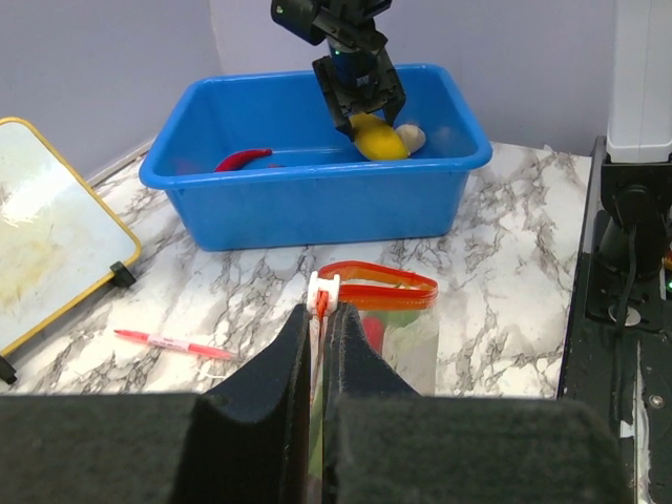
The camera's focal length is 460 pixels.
Which one is more in the foreground, the surface at (410, 257) or the surface at (550, 341)? the surface at (550, 341)
Is the surface at (218, 68) located more distant from the camera compared to the surface at (101, 192)? yes
In this image, which is closer: the surface at (1, 43) or the surface at (213, 370)? the surface at (213, 370)
camera to the surface at (3, 219) distance pls
(Unit: inches) about 19.2 in
How far is the surface at (410, 257) located from the surface at (3, 219) (inches)? about 17.7 in
